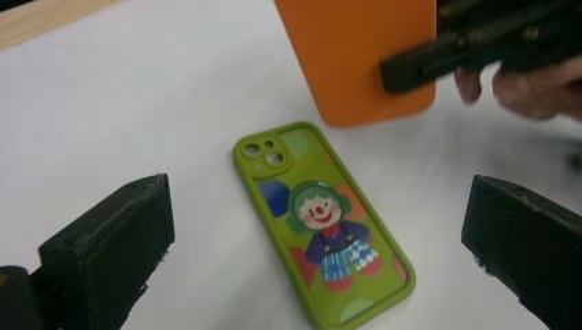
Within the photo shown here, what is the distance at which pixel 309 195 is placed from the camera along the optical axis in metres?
0.21

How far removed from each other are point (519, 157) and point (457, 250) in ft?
0.44

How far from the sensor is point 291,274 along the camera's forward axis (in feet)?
0.60

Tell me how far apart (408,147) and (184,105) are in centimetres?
20.2

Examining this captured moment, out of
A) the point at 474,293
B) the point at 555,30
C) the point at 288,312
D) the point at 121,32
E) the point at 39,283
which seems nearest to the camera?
the point at 39,283

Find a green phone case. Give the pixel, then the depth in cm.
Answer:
(323, 227), 20.1 cm

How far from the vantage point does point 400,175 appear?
25.0cm

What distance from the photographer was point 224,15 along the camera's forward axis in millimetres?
341

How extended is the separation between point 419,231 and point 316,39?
0.16m

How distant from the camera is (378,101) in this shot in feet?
0.60

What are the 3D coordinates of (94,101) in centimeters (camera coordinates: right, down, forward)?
(-16.5, -5.4, 24.8)

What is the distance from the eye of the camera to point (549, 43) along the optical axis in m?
0.14

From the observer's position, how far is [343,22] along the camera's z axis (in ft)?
0.49

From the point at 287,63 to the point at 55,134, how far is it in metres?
0.21

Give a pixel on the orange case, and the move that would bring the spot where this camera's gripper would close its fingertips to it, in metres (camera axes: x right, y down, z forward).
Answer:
(357,55), offset (0.027, -0.067, 0.049)

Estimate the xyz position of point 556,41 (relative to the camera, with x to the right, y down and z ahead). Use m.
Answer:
(0.128, -0.059, 0.143)

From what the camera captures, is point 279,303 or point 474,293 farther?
point 474,293

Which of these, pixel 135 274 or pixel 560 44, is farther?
pixel 560 44

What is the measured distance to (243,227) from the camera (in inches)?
8.06
